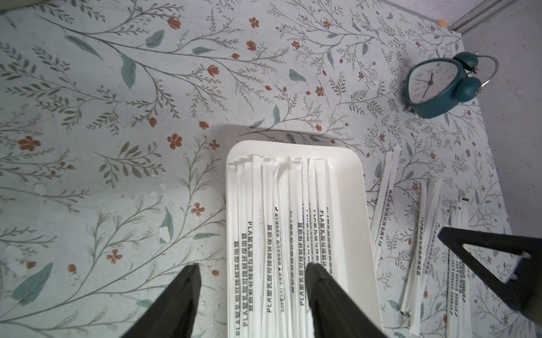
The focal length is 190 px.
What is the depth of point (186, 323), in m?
0.079
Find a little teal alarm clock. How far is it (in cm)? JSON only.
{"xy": [439, 85], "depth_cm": 32.6}
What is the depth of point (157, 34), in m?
0.234
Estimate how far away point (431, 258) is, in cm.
33.0
